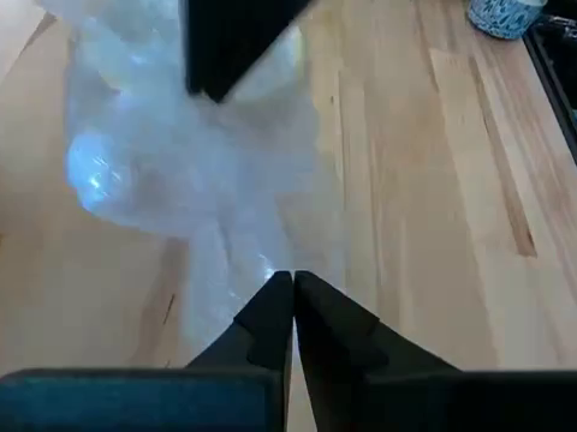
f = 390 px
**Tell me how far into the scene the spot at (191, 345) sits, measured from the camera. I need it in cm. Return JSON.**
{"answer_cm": 19.4}

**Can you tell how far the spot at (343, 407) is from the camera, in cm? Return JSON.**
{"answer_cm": 6.7}

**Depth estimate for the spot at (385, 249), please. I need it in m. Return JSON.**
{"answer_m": 0.251}

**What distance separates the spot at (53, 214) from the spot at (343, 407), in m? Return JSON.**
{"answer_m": 0.206}

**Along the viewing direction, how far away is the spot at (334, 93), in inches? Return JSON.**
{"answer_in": 12.4}

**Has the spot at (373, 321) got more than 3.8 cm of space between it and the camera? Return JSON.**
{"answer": true}

